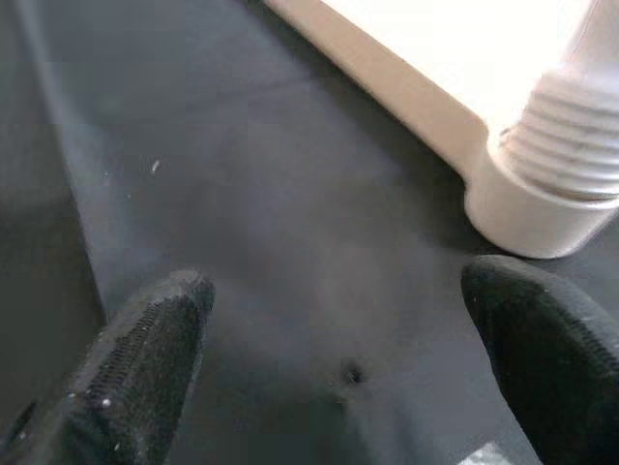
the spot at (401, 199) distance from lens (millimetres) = 186
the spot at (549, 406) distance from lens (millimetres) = 71
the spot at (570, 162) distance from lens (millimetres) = 123
